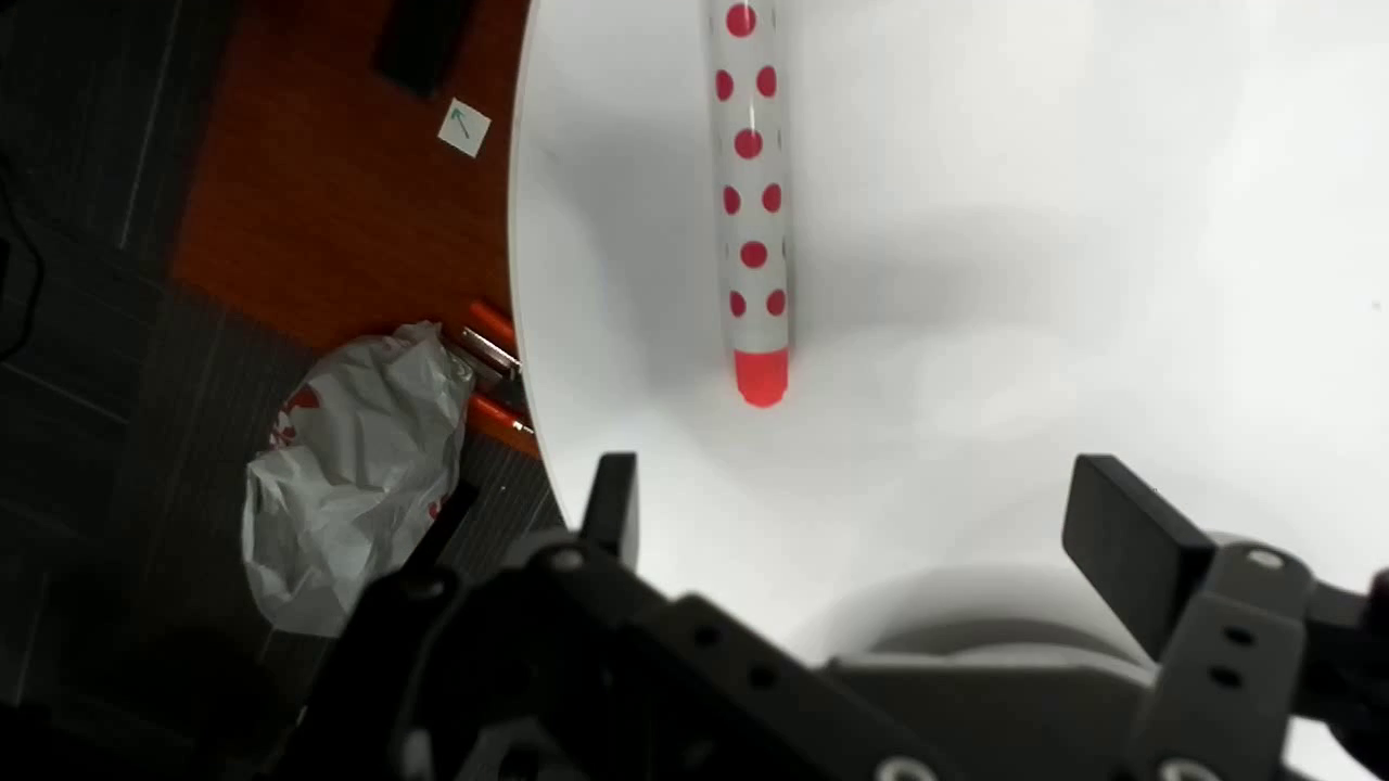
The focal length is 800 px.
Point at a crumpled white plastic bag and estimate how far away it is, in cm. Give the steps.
Location: (364, 478)
Edge pixels: (257, 606), (444, 345)
Size in the image = sqrt((444 - 257)**2 + (606 - 345)**2) = 321 px
Physical size ~ 36.9 cm
Distance = focal length * physical size / size in the image = 800 * 36.9 / 321 = 92.0 cm
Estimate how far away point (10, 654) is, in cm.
136.8
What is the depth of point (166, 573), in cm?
127.9
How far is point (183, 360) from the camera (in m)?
1.117
